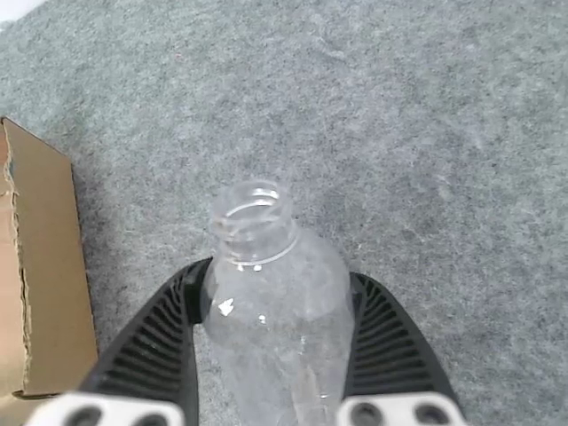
Query: distance camera the cardboard box seen at (40, 267)
(Unit: centimeters) Answer in JSON.
Result: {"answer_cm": 20.4}
Query: Let me know the depth of the spot at pixel (322, 100). (Unit: centimeters) Answer in JSON.
Result: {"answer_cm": 24.7}
Query: What depth does the camera see the spot at pixel (120, 174) at? (Unit: centimeters) Answer in JSON.
Result: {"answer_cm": 26.7}
Query: Estimate how far from the lens the spot at pixel (378, 373) is. (Unit: centimeters) Answer in JSON.
Result: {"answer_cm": 8.7}
Query: Can you measure the spot at pixel (430, 334) to the spot at pixel (120, 174)? (Unit: centimeters) Answer in JSON.
Result: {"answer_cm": 21.3}
Query: Find the distance between the spot at pixel (35, 88) and the camera. (Unit: centimeters) Answer in JSON.
Result: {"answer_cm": 32.1}
Query: Looking at this photo, what's the depth of the spot at pixel (430, 334)? (Unit: centimeters) Answer in JSON.
Result: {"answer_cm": 18.7}
Query: I'd like the distance from the camera to the spot at pixel (138, 407). (Unit: centimeters) Answer in JSON.
Result: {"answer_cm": 7.7}
